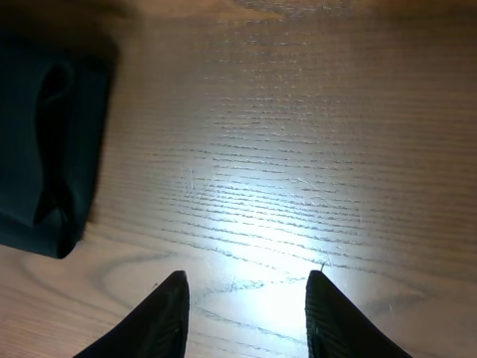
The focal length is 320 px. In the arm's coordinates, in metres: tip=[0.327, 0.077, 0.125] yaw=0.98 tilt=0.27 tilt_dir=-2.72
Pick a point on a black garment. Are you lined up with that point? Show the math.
Black garment: pixel (20, 93)
Where the gripper would land: (294, 173)
Error right in the picture ≈ -0.166 m
Error up in the picture ≈ 0.054 m
Picture right, in the arm's axes = (cos(yaw), sin(yaw)) = (cos(0.98), sin(0.98)) = (0.557, 0.830)
Picture up, in the arm's axes = (-sin(yaw), cos(yaw)) = (-0.830, 0.557)
Move = error right · picture right + error up · picture up = -0.166 · (0.557, 0.830) + 0.054 · (-0.830, 0.557) = (-0.137, -0.108) m
Target = tip + move = (0.327, 0.077) + (-0.137, -0.108) = (0.190, -0.031) m
Length of the move = √((-0.137)² + (-0.108)²) = 0.174 m
Lined up (within 0.02 m)? 0.174 ≥ 0.02, so no
